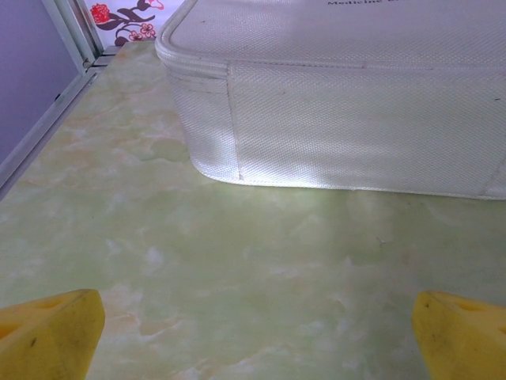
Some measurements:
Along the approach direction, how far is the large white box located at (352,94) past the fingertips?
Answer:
Approx. 9.4 cm.
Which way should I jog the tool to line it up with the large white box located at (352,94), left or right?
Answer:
Right, no doubt.
